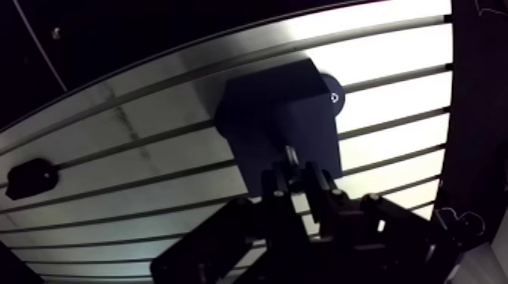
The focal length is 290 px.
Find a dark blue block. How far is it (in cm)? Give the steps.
Position in the image: (276, 113)
Edges: (226, 140), (337, 114)
Apparent span = sqrt((337 - 226)**2 + (140 - 114)**2) = 114 px
Actual span ~ 7.6 cm
Distance from the camera = focal length * actual span / apparent span = 290 * 7.6 / 114 = 19.3 cm
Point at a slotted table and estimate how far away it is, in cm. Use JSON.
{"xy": [151, 121], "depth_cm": 26.9}
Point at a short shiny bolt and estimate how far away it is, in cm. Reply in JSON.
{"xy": [289, 156], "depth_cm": 18.8}
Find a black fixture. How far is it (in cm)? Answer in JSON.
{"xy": [30, 180], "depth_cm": 30.1}
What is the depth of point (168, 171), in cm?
30.4
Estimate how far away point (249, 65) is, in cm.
23.7
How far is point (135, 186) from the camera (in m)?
0.32
